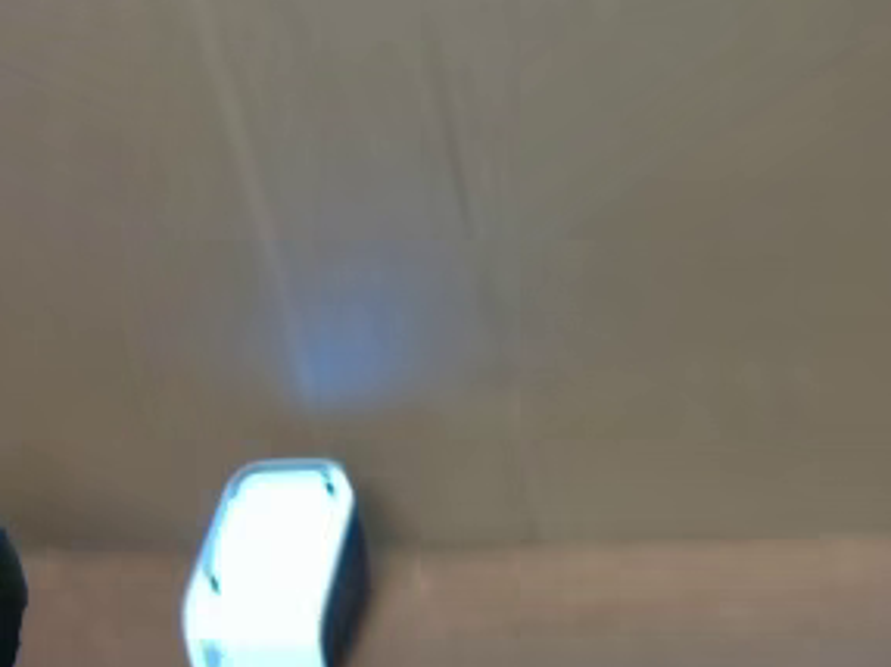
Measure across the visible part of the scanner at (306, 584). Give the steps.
Physical span ≈ 11.7 cm
Edge pixels: (188, 584), (372, 584)
Apparent span = 372 − 188 = 184 px
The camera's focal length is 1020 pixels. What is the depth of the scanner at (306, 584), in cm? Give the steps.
Depth = focal length × physical span ÷ apparent span = 1020 × 11.7 ÷ 184 = 64.9 cm
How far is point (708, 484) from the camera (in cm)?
66.4
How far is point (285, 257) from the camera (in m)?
0.667
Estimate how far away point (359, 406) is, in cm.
69.8
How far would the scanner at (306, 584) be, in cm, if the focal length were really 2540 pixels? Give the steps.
Depth = focal length × physical span ÷ apparent span = 2540 × 11.7 ÷ 184 = 161.5 cm
